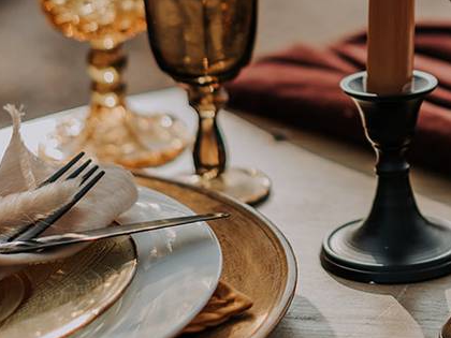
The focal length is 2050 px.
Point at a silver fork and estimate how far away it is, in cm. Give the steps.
Location: (84, 188)
Edge pixels: (6, 241), (91, 159)
Apparent span = √((91 − 6)² + (241 − 159)²) = 118 px
Physical span ≈ 6.3 cm
Depth = focal length × physical span ÷ apparent span = 2050 × 6.3 ÷ 118 = 109.4 cm
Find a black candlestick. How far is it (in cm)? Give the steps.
Location: (394, 202)
Edge pixels: (366, 73), (396, 281)
Apparent span = √((396 − 366)² + (281 − 73)²) = 210 px
Physical span ≈ 12.2 cm
Depth = focal length × physical span ÷ apparent span = 2050 × 12.2 ÷ 210 = 119.1 cm
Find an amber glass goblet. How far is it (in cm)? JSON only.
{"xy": [204, 23], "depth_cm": 126.6}
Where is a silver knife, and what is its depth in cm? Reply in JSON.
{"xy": [99, 234], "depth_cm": 108.5}
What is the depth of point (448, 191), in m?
1.317
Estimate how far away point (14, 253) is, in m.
1.052
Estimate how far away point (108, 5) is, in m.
1.412
